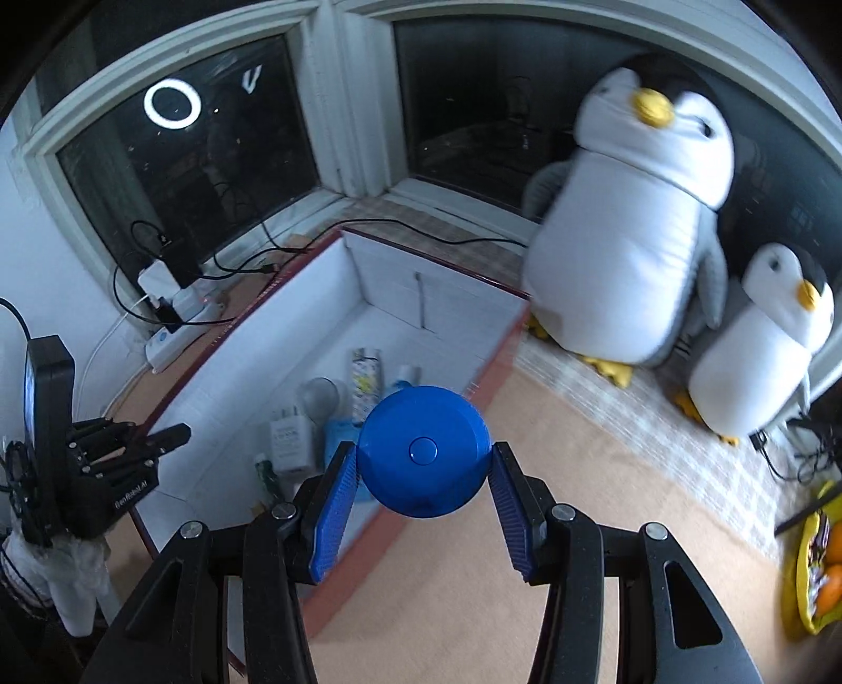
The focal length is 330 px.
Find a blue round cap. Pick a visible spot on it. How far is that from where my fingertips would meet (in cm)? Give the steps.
Where the fingertips would meet: at (425, 454), depth ≈ 12.9 cm
Blue round cap: at (422, 445), depth ≈ 11.2 cm
Ahead = object depth − fingertip depth = 11.2 − 12.9 = -1.7 cm
Right of the fingertips ≈ -0.1 cm
Down from the fingertips ≈ -0.8 cm
Total distance = √(ahead² + right² + down²) = √((-1.7)² + (-0.1)² + (-0.8)²) = 1.9 cm
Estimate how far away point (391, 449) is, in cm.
11.3
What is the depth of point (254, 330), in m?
0.253
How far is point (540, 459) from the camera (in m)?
0.259
